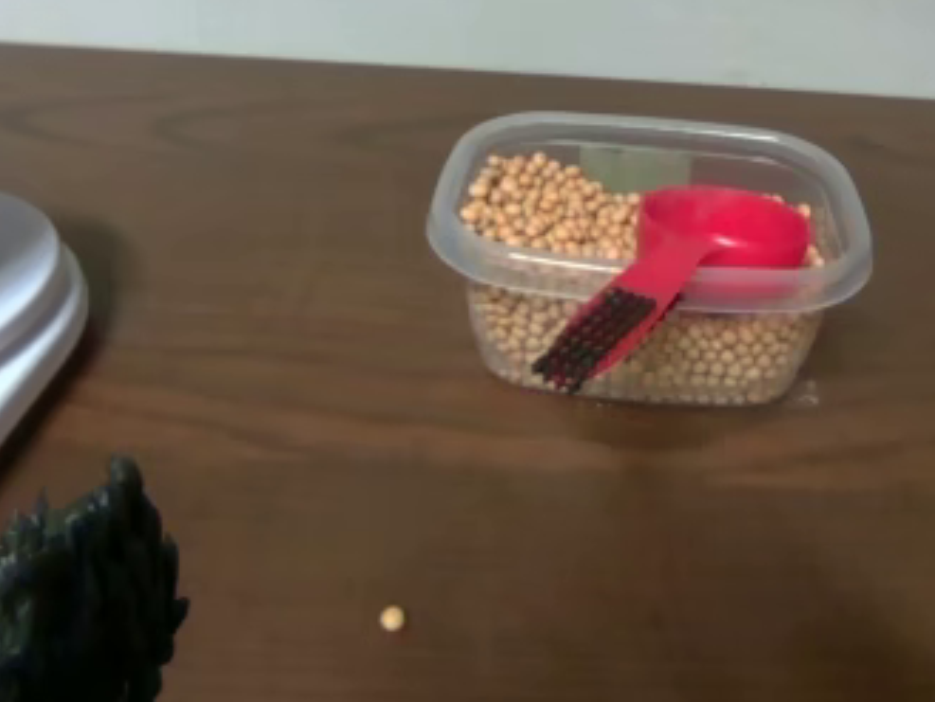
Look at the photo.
1. How far off is the red scoop near (606,328) from the hand's fingertips? Give it in centimeters. Roughly is fine.
Estimated at 16 centimeters.
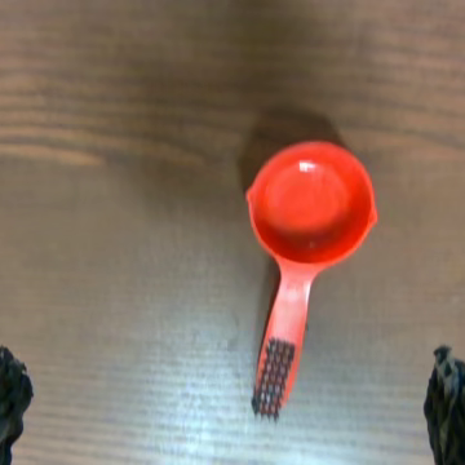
2. How far off is the scoop near (311,207) from the hand's fingertips? Give it in centimeters. Roughly is fine.
Estimated at 16 centimeters.
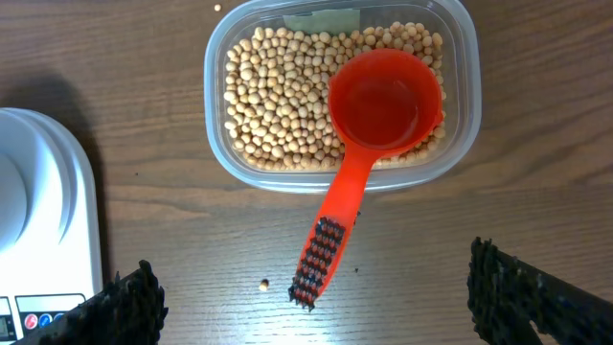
3. How far off is the orange scoop near (384,101) from the hand's fingertips? Give it in centimeters. Roughly is fine.
Estimated at 13 centimeters.
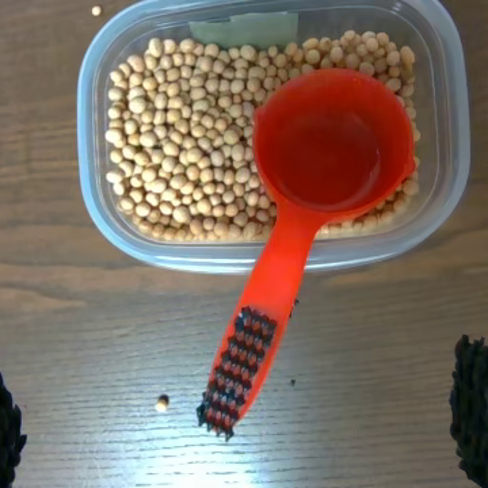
4. How far off is the orange scoop near (332,140) from the hand's fingertips? Give it in centimeters. Roughly is fine.
Estimated at 13 centimeters.
